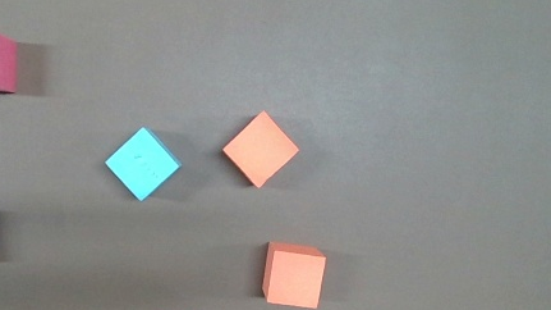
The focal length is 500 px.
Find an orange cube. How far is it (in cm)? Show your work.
Location: (294, 270)
Edges: (264, 271), (321, 279)
Apparent span = sqrt((321 - 264)^2 + (279 - 271)^2) = 58 px
True span: about 6.5 cm
Distance from the camera = focal length * true span / apparent span = 500 * 6.5 / 58 = 56.0 cm
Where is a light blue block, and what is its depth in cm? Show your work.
Location: (143, 162)
Edges: (125, 144), (161, 183)
Apparent span = sqrt((161 - 125)^2 + (183 - 144)^2) = 53 px
True span: about 5.9 cm
Distance from the camera = focal length * true span / apparent span = 500 * 5.9 / 53 = 55.7 cm
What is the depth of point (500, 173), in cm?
60.0
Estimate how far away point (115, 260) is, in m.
0.628
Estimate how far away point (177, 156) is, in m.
0.607
